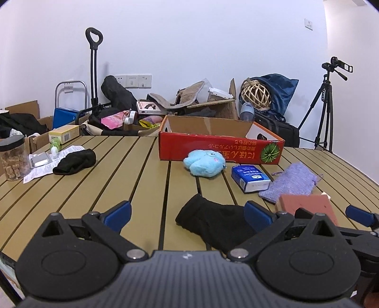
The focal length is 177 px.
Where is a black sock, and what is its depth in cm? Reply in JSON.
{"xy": [213, 221], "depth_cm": 21.4}
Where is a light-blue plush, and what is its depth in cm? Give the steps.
Location: (205, 162)
Edge pixels: (183, 162), (225, 165)
Span in the image = sqrt((225 - 183)**2 + (165 - 162)**2) = 42 px
Actual span ~ 9.2 cm
Distance from the camera = focal length * actual span / span in the image = 177 * 9.2 / 42 = 38.8 cm
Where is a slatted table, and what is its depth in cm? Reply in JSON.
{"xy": [132, 170], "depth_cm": 37.3}
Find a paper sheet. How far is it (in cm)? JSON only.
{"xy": [45, 168], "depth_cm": 33.1}
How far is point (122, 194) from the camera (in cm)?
29.0
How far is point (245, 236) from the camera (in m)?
0.197
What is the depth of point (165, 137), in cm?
40.4
